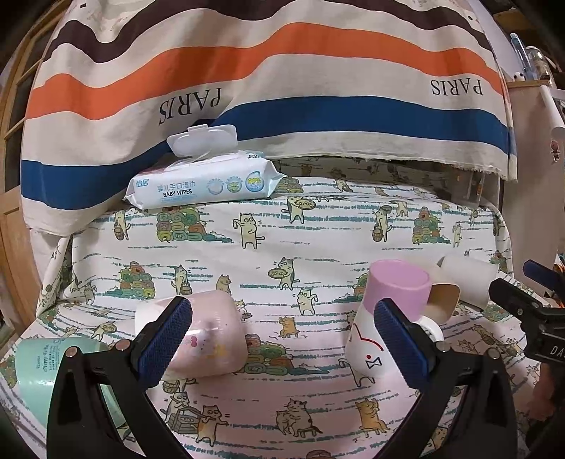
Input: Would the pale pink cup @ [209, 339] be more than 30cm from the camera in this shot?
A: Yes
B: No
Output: B
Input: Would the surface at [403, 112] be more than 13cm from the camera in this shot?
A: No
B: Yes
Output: B
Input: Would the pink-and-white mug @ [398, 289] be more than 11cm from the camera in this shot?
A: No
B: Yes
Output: B
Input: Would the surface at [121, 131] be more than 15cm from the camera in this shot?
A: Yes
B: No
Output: A
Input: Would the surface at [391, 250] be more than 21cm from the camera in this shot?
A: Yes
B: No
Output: A
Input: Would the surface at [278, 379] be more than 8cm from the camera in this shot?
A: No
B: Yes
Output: B
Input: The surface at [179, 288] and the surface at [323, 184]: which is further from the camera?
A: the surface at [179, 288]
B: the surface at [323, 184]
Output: B
